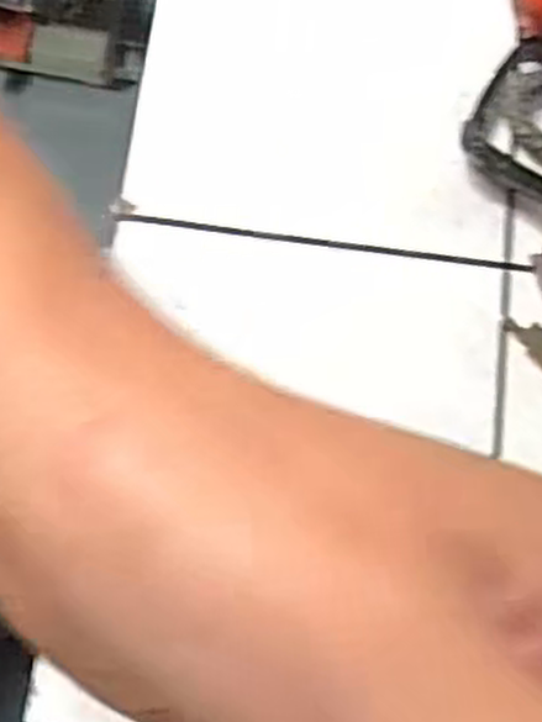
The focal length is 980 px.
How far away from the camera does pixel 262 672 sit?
0.352 ft

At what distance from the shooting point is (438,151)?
0.263 metres

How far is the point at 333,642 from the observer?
10.4cm

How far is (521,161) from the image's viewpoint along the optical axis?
0.853 feet

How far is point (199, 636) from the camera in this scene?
11.1cm

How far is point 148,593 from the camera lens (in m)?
0.114

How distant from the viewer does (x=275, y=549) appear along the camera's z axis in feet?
0.363

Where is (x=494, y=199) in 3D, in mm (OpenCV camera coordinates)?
(61, -44, 260)

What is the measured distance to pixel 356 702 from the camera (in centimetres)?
10.2

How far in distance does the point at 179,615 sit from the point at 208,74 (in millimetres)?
198

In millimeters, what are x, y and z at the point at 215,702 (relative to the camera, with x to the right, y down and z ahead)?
(-5, 35, 111)

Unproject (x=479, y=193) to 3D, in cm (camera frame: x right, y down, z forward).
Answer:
(5.7, -4.6, 26.1)

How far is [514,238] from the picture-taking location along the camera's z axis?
0.258 m
